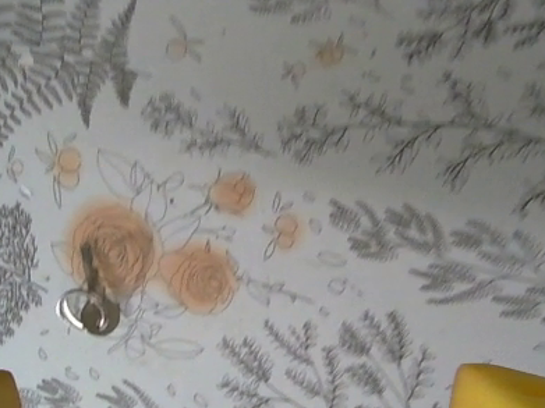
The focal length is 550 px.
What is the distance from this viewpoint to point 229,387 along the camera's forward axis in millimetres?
229

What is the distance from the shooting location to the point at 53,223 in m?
0.23

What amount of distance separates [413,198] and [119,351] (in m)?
0.14

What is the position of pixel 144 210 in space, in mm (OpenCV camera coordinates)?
(-55, 3, 229)

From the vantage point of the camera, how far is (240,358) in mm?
228

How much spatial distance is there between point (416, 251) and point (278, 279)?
57 mm

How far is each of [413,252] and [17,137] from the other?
0.18 metres

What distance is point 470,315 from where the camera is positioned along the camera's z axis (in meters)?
0.22

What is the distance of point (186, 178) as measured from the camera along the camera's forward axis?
0.23m

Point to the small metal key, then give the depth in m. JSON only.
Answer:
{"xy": [94, 294], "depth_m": 0.231}

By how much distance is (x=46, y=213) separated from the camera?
232 mm

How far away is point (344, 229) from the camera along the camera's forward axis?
0.739 ft

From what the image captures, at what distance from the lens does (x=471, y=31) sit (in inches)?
8.73

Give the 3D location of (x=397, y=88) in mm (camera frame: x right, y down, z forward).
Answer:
(50, -47, 223)

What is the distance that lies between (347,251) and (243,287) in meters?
0.05
